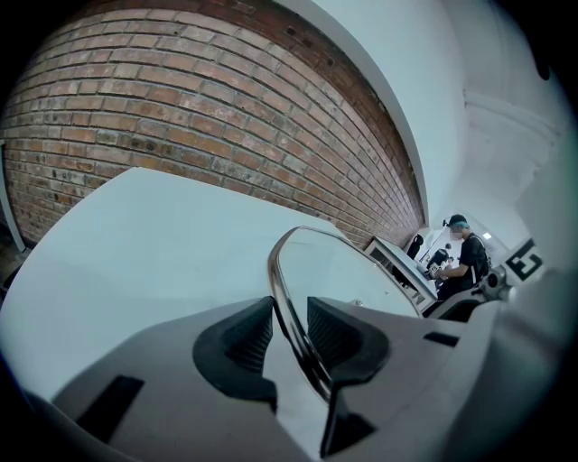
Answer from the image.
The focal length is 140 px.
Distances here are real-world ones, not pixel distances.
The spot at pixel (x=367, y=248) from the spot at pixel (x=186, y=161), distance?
166.0 cm
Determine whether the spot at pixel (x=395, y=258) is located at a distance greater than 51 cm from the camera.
yes
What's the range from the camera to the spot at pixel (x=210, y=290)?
14.0 cm
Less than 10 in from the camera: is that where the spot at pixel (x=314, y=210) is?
no
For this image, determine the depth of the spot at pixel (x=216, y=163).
44.1 cm
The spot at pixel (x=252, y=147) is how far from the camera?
45.9 cm
